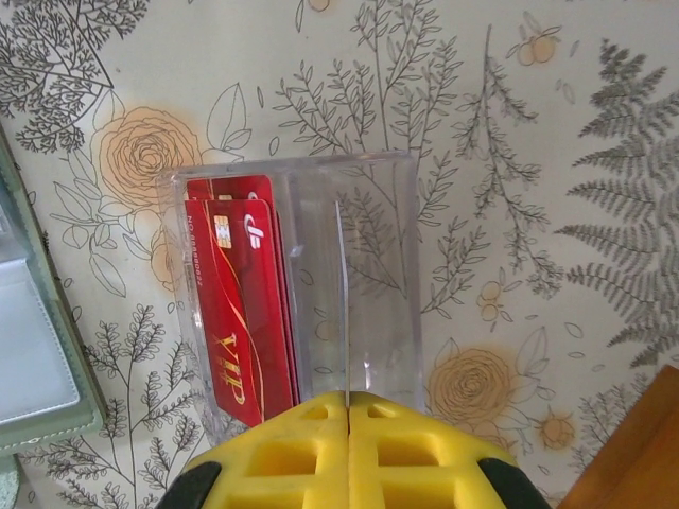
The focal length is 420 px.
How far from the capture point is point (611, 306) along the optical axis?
0.656 ft

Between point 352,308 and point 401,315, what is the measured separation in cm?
2.3

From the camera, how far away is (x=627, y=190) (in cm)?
18.9

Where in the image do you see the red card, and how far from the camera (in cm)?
(233, 308), 14.4 cm

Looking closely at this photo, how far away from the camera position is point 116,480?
183 millimetres

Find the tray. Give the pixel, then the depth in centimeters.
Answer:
[405,265], 18.1 centimeters

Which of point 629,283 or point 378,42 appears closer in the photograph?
point 378,42

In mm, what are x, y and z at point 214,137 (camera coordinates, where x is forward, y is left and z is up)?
(160, 50, 45)

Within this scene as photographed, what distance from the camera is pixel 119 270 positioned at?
16.5cm

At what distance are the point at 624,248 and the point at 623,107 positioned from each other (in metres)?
0.064

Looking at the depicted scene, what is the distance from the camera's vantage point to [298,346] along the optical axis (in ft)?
0.417

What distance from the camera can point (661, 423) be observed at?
0.201 metres

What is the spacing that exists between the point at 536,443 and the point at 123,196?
225 millimetres

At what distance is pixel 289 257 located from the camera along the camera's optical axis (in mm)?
122

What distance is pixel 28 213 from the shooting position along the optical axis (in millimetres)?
155

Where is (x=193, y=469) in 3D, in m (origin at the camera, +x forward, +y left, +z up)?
(0.061, 0.022, -0.032)

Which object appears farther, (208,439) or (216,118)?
(208,439)

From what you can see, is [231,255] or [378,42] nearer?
[231,255]

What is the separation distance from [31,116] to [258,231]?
10.2 cm
